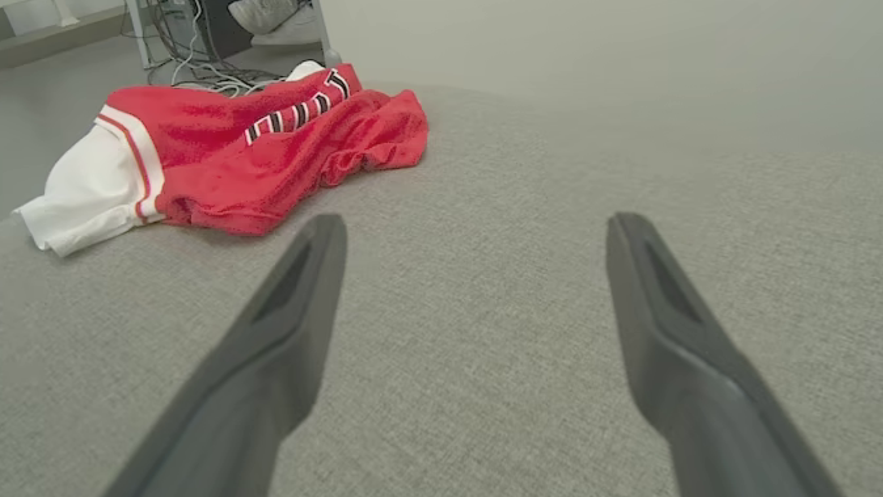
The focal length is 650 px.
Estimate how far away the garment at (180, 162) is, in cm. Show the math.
True size ≈ 24.4 cm
Endpoints: (47, 181), (426, 129)
Size in the image = √((426 - 47)² + (181 - 129)²) = 383 px
Depth = focal length × true size / size in the image = 650 × 24.4 / 383 = 41.4 cm
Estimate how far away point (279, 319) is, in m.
0.08
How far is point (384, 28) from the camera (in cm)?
106.7
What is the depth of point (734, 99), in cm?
72.6
